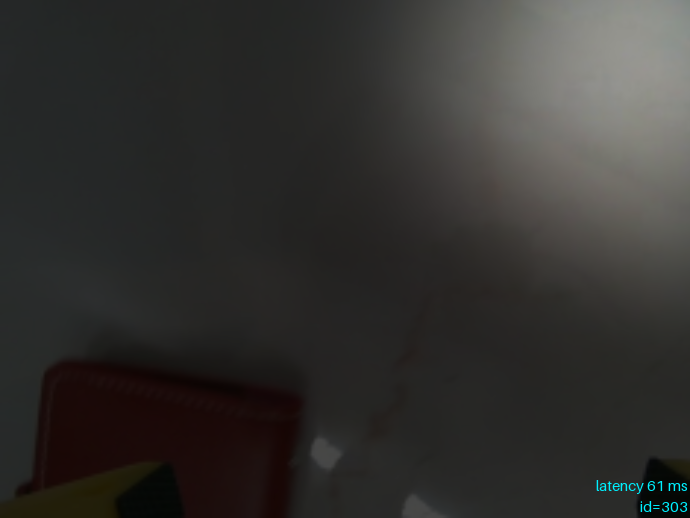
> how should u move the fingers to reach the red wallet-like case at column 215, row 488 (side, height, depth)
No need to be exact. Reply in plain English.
Measured from the fingertips in the gripper frame, the red wallet-like case at column 215, row 488 lies 2 inches to the left, 1 inch down and 1 inch forward.
